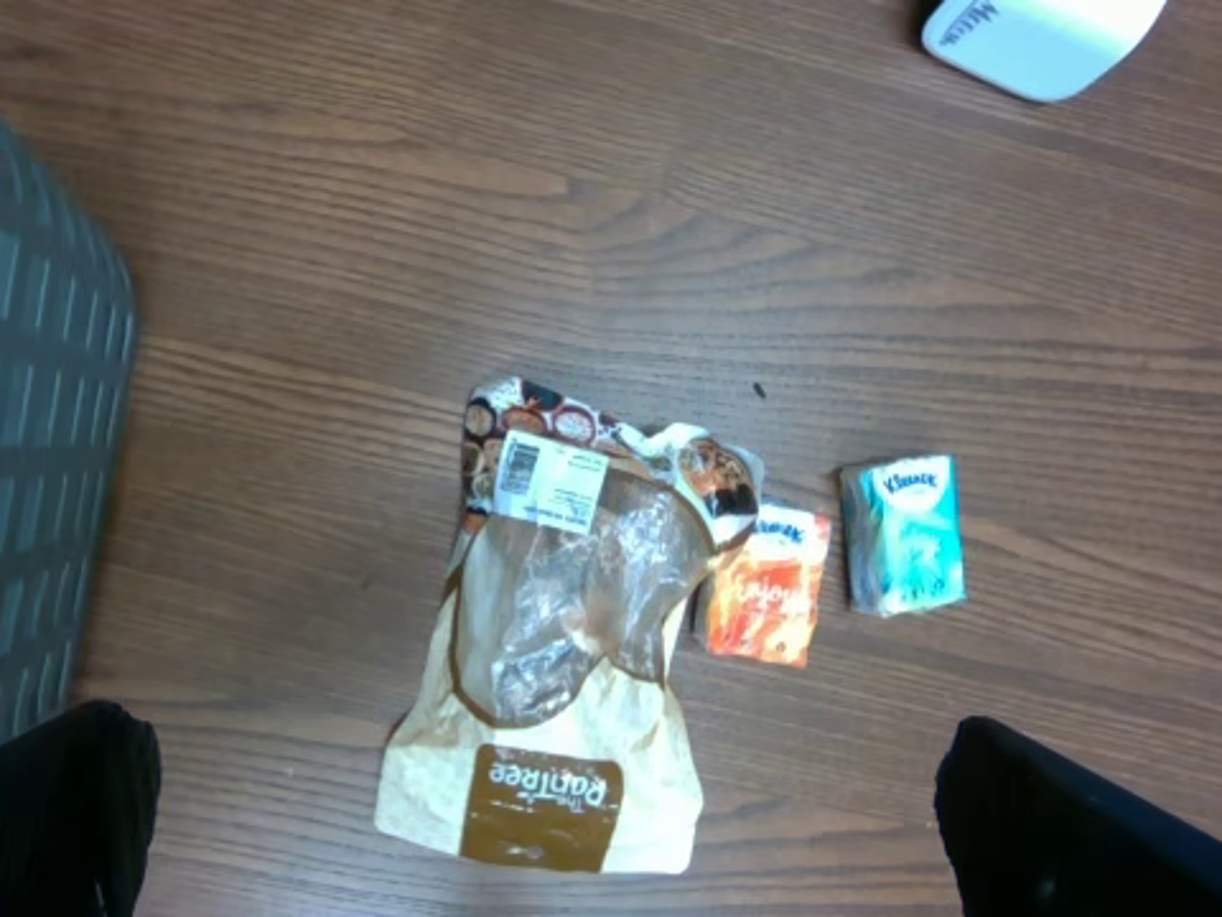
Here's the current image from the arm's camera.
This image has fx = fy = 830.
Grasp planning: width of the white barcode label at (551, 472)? 46 millimeters.
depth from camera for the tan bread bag 374 millimeters.
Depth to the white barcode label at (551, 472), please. 379 millimeters.
